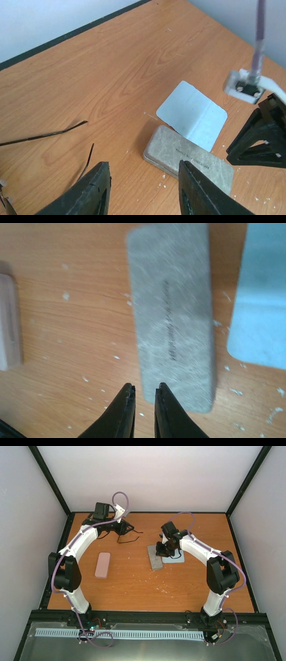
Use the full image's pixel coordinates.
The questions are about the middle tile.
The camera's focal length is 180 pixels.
Prompt: Are my finger tips less than 0.03 m off from the grey case at (171, 316)?
Response: Nope

